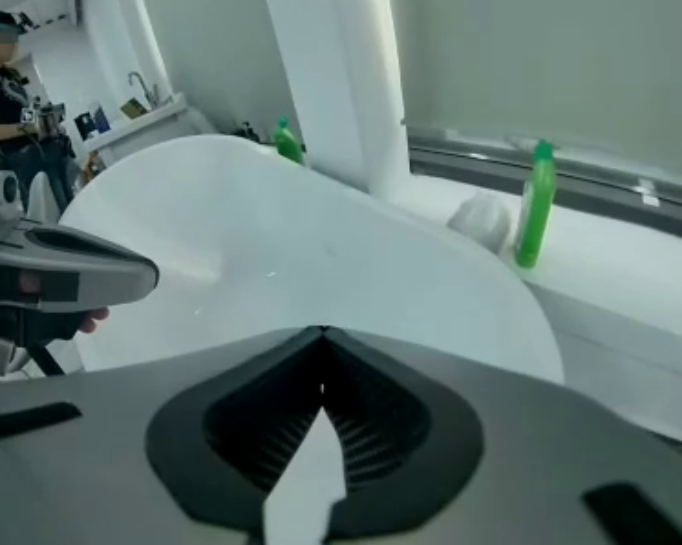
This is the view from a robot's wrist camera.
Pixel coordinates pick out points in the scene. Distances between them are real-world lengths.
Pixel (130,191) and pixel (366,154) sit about 32 inches from each other.
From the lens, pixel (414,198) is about 28 inches away.
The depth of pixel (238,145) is 32 inches.
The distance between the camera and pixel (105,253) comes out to 6 inches.
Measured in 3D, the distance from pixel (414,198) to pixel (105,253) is 27 inches.
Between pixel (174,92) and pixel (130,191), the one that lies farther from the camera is pixel (174,92).
